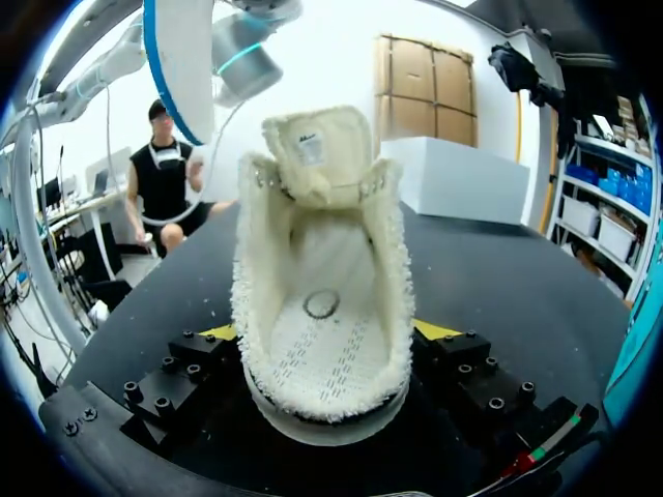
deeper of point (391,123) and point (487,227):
Point (391,123)
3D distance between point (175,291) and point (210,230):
15 centimeters
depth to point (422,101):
120 centimeters
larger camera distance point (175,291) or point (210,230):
Point (210,230)
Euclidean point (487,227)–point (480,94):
165 centimeters
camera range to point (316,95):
129 centimeters
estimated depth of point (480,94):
112 centimeters
